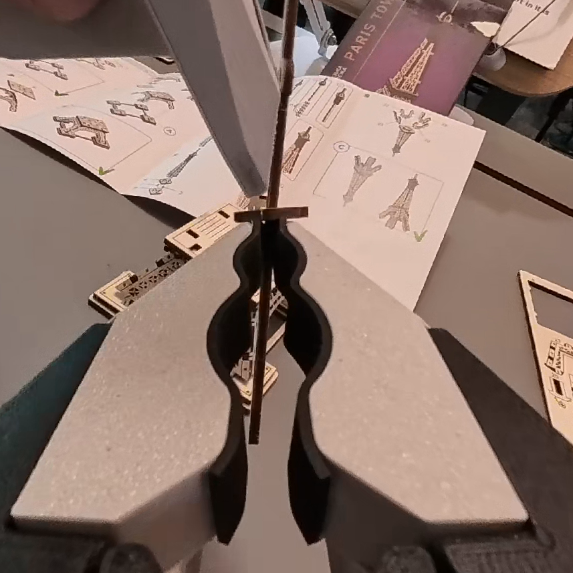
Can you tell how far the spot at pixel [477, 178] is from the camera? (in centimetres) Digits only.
48.4
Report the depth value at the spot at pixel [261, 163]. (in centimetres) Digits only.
12.4
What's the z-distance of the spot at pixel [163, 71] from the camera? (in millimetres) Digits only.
435
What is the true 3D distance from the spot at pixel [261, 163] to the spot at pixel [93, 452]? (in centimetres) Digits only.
7.6
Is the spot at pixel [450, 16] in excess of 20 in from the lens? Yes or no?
No
